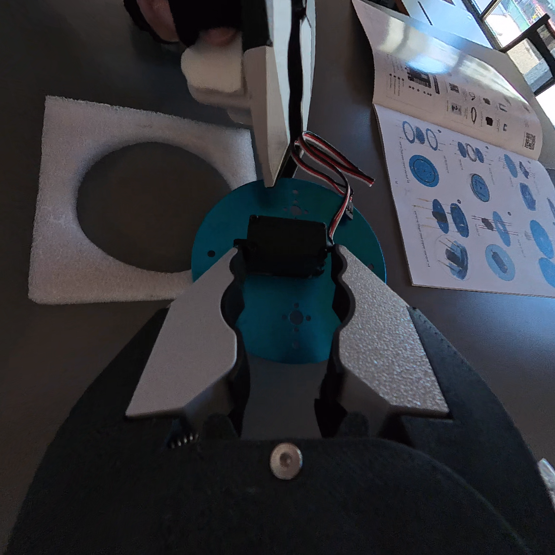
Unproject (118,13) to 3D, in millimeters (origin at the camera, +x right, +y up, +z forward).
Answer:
(-125, 209, 217)

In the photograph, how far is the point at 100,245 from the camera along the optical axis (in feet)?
0.507

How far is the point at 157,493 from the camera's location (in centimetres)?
4.8

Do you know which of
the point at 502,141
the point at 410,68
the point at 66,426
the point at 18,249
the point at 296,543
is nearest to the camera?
the point at 296,543

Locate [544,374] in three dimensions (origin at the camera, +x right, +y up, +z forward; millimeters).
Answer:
(238, -86, 227)

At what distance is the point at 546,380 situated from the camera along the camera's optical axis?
22.5cm

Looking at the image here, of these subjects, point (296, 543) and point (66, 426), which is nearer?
point (296, 543)

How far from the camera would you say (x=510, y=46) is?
163.4 cm

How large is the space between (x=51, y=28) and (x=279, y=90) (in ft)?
0.613

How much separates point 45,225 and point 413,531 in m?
0.186

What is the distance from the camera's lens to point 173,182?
0.597ft

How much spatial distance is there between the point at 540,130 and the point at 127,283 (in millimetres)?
549

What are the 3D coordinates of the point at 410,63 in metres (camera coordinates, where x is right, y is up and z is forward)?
(0.162, 0.258, 0.313)

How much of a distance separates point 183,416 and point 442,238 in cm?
26.6

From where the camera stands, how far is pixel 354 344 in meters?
0.078

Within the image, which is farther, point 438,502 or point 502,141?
point 502,141

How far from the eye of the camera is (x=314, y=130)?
243 millimetres

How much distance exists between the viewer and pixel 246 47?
0.409 feet

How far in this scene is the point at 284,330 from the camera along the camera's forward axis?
148 millimetres

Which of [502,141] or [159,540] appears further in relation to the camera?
[502,141]

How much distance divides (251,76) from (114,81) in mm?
127

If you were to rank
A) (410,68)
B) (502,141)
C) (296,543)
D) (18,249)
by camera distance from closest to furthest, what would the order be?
(296,543), (18,249), (410,68), (502,141)

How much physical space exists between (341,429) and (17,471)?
0.140 metres
